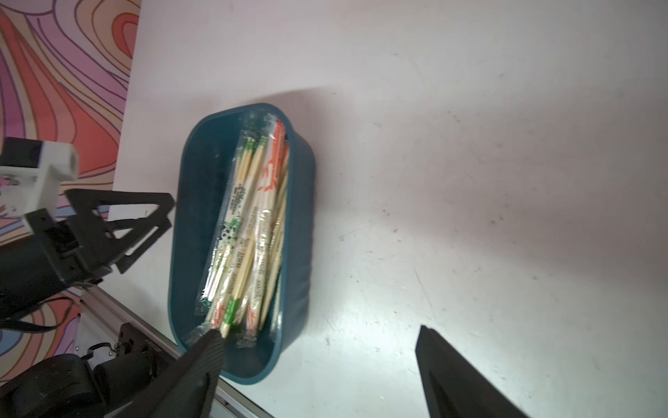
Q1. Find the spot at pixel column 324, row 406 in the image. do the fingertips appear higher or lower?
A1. higher

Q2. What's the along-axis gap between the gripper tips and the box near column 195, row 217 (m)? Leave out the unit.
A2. 0.201

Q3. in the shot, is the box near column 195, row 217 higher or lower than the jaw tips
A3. higher

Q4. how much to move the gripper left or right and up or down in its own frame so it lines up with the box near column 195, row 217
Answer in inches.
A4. left 6.7 / down 2.2

